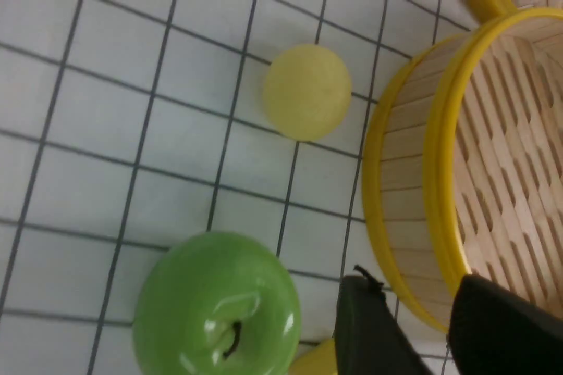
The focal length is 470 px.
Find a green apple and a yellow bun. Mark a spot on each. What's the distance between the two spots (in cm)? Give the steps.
Green apple: at (216, 308), depth ≈ 19.6 cm
Yellow bun: at (305, 92), depth ≈ 27.4 cm
Gap in the image plane ≈ 11.7 cm
Depth gap = 27.4 - 19.6 = 7.8 cm
Total distance = √(gap in the image plane² + depth gap²) = √(11.7² + 7.8²) = 14.1 cm
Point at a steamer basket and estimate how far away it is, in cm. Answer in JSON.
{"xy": [438, 156], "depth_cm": 25.7}
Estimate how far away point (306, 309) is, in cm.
29.5
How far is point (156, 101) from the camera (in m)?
0.27
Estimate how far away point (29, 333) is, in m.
0.23
